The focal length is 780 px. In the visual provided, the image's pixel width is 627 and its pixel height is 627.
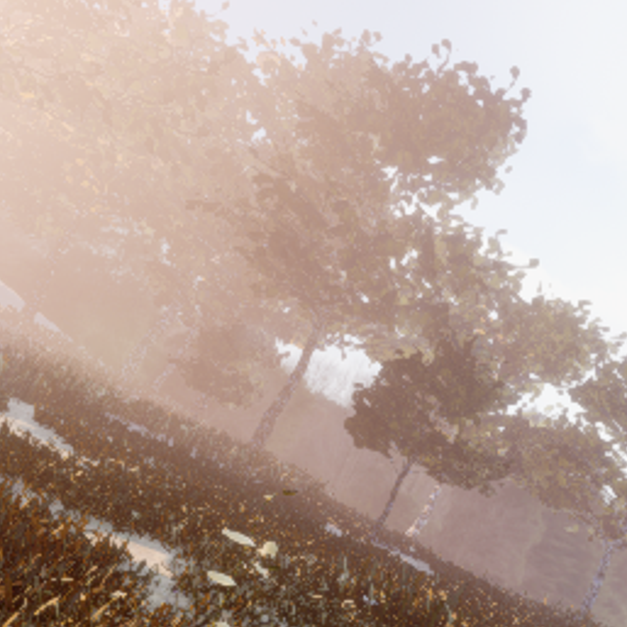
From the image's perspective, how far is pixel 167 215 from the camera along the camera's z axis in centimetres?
7136

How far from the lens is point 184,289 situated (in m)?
65.2

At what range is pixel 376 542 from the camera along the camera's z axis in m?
31.4

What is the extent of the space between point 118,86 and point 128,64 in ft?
24.6

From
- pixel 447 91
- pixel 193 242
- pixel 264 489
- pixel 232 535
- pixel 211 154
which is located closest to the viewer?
pixel 232 535

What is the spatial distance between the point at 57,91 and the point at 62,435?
3708cm

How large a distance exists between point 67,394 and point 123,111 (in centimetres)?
2928

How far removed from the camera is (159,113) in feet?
178

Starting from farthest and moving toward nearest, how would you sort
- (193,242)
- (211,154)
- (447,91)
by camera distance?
1. (193,242)
2. (211,154)
3. (447,91)

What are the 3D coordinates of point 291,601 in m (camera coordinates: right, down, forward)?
(-0.27, 3.79, 10.19)

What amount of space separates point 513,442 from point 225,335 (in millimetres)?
20421

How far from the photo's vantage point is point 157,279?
68.9 metres

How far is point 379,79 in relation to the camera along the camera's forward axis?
149ft

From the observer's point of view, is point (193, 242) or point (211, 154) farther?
point (193, 242)

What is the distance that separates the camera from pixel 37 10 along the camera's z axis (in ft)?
150

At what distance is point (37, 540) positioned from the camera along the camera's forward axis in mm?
7491

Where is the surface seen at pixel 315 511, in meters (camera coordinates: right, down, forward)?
(0.14, 7.08, 27.77)

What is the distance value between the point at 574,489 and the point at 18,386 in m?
32.7

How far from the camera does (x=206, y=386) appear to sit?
50922 mm

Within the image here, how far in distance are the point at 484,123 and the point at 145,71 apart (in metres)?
21.5

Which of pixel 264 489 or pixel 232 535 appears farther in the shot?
pixel 264 489

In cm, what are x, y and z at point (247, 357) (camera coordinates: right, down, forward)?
(-435, 300, 5292)
